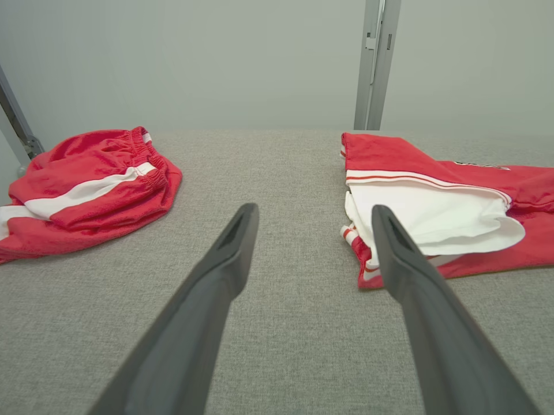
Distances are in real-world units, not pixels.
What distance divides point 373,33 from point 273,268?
67.7cm

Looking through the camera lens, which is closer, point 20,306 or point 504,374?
point 504,374

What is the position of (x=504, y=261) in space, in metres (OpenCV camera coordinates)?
(0.192, 0.047, 0.218)

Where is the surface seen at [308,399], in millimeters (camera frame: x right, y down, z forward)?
(20, 121, 177)

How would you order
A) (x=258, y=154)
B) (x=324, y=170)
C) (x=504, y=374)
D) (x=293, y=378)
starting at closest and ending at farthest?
1. (x=504, y=374)
2. (x=293, y=378)
3. (x=324, y=170)
4. (x=258, y=154)

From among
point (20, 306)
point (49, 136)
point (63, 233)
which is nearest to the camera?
point (20, 306)

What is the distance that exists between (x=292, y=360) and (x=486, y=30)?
85.0cm

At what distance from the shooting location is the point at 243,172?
0.369 m

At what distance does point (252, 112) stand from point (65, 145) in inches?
20.08

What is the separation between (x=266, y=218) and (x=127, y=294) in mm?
136

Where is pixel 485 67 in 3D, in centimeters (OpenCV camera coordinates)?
(54.5, -36.8, 66.1)

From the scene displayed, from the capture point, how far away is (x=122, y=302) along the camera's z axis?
0.765 feet

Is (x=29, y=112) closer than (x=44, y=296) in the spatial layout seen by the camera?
No

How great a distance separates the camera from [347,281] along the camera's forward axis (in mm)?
229

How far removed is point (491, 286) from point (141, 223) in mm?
324

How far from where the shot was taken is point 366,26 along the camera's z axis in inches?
25.40

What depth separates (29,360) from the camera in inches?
8.09

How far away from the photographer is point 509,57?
63.9cm

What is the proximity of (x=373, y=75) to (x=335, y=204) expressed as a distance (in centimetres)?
57.0

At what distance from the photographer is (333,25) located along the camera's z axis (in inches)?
25.68

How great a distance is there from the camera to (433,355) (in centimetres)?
6.1

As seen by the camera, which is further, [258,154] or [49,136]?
[49,136]

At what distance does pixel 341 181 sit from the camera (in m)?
0.336
